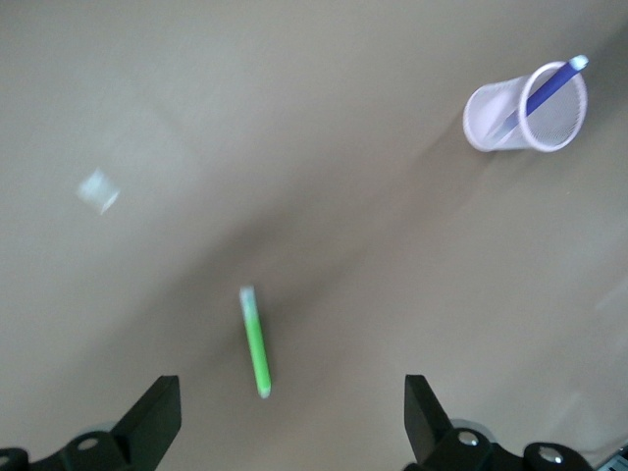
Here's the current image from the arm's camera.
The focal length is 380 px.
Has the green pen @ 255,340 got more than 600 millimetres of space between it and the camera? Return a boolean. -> false
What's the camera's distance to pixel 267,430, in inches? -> 18.6
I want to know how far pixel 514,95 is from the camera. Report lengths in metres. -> 0.409
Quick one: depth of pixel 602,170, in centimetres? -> 56.9
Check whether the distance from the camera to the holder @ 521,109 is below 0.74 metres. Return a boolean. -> true
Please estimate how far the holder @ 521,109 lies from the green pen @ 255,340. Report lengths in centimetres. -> 37.9
